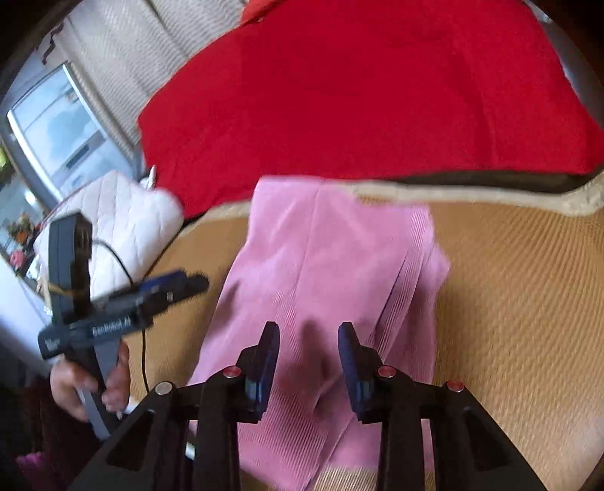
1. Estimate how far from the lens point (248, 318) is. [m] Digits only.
0.180
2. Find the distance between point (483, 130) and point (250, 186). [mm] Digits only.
505
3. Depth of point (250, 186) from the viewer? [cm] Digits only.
52.5
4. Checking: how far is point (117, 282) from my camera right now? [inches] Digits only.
18.7
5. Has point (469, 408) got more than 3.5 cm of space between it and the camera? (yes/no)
yes
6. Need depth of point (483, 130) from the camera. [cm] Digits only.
24.2
